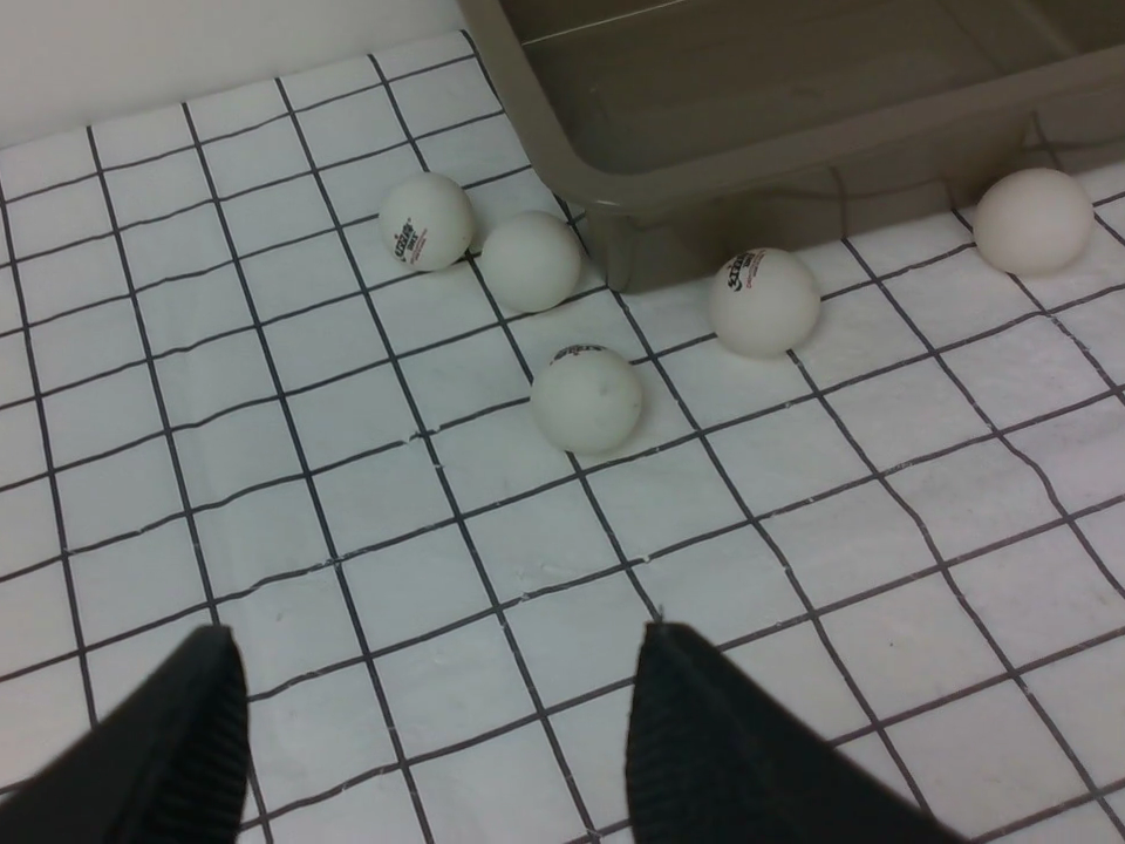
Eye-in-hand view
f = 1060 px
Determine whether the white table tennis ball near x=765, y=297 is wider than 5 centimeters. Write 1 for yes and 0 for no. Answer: 0
